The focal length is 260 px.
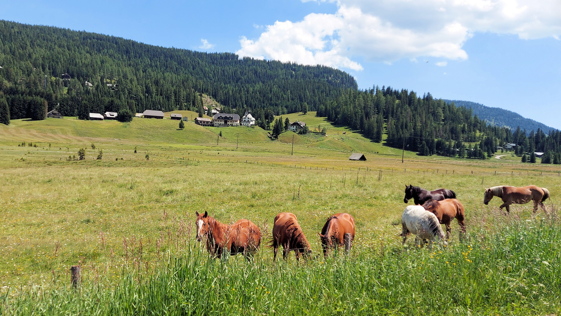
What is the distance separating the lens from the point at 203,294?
163 inches

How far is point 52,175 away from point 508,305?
1402 inches

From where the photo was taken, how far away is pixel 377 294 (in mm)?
4801

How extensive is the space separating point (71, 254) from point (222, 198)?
10.6 metres

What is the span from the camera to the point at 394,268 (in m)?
5.50

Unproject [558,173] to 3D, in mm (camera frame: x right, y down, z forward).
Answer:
(50618, 2740, 47562)

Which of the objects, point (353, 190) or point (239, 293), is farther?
point (353, 190)

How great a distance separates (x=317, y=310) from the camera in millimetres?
4289

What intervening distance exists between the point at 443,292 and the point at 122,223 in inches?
553

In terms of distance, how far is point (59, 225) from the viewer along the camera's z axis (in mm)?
13180

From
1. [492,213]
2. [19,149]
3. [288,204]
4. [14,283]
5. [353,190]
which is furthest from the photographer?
[19,149]

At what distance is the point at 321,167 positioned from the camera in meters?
52.1

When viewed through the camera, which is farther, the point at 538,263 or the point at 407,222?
the point at 407,222

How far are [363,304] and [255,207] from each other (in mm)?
13153

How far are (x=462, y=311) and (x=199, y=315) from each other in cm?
429

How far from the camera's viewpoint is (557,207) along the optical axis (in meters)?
11.4

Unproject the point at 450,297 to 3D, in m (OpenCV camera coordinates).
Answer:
(3.04, 2.49, 4.68)

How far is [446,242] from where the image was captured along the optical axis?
755cm

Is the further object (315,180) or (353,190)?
(315,180)

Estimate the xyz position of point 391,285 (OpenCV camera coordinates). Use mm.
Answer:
(2122, 2447, 5012)

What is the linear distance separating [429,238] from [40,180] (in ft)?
102

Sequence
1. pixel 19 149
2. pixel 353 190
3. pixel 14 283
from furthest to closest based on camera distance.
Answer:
pixel 19 149, pixel 353 190, pixel 14 283

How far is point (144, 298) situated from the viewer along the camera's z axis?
13.4 ft
